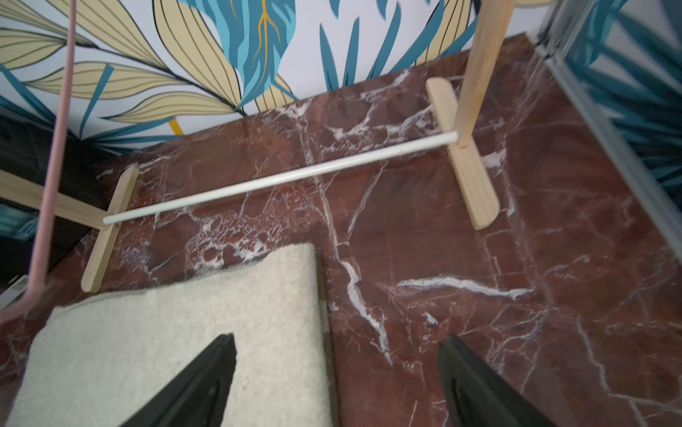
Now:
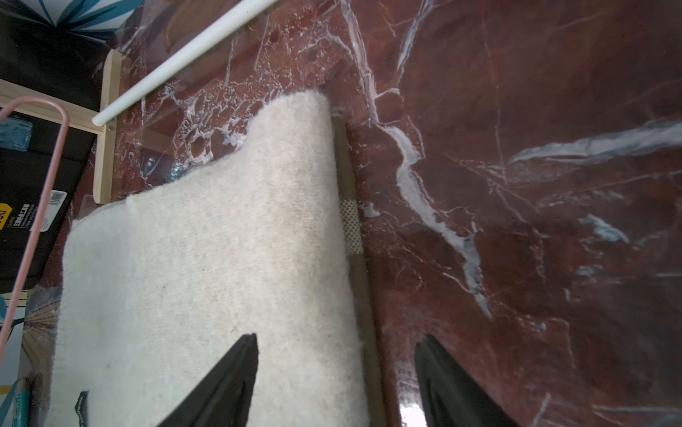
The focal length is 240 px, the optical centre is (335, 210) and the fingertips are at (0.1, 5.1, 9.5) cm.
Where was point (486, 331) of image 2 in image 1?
[390, 372]
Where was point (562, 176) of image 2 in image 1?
[415, 294]
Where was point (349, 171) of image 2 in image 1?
[322, 283]
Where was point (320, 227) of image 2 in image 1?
[310, 316]
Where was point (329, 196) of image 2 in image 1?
[314, 299]
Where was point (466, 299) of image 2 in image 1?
[381, 355]
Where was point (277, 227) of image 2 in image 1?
[286, 316]
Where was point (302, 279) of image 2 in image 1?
[299, 347]
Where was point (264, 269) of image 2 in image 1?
[274, 342]
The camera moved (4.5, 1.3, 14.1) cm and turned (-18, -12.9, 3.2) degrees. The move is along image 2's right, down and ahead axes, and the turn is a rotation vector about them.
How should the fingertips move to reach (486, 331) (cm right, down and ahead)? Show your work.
In image 1: (390, 372)
Lens distortion: small, but non-square pixels can throw off triangulation
Depth by eye ≈ 12.0 cm
Right of the camera ≈ 7.6 cm
Down from the camera ≈ 5.7 cm
Offset = (right, down, depth) - fingertips = (7.6, 5.7, 12.0) - (0.1, 5.1, 9.5) = (7.5, 0.6, 2.5) cm
Between the fingers? no
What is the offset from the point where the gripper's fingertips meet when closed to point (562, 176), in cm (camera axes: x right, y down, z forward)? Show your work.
In image 1: (415, 294)
Lens distortion: small
Corrected for the turn = (415, 294) rotated by (18, 12.9, -3.2) degrees = (477, 213)
Disparity in x = 477 - 562 = -85 px
Pixels from centre = 477 - 335 = 142 px
Depth = (focal length · move right - pixels from centre · move ahead) / disparity = (240 · 4.5 - 142 · 14.1) / (-85) = (1080 - 2002.2) / (-85) = -922.2 / (-85) = 10.8 cm
Right of the camera ≈ 10.3 cm
Down from the camera ≈ -1.4 cm
Offset = (right, down, depth) - fingertips = (10.3, -1.4, 10.8) - (0.1, 5.1, 9.5) = (10.2, -6.5, 1.3) cm
Between the fingers? no
